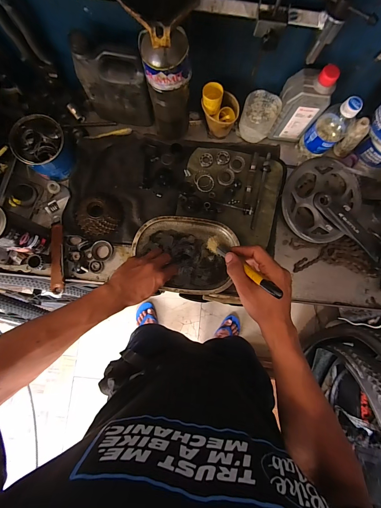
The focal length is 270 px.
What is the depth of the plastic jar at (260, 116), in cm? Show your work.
Endpoints: (268, 91), (247, 142)
Real size ≈ 11.8 cm
Size in the image = √((268 − 247)² + (142 − 91)²) = 55 px
Distance = focal length × real size / size in the image = 270 × 11.8 / 55 = 57.9 cm
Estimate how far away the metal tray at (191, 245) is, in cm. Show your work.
Endpoints: (131, 245), (239, 245)
Real size ≈ 22.6 cm
Size in the image = 239 − 131 = 108 px
Distance = focal length × real size / size in the image = 270 × 22.6 / 108 = 56.5 cm
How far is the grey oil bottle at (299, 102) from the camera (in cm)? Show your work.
Endpoints: (337, 66), (269, 138)
Real size ≈ 19.8 cm
Size in the image = √((337 − 269)² + (138 − 66)²) = 99 px
Distance = focal length × real size / size in the image = 270 × 19.8 / 99 = 54.0 cm
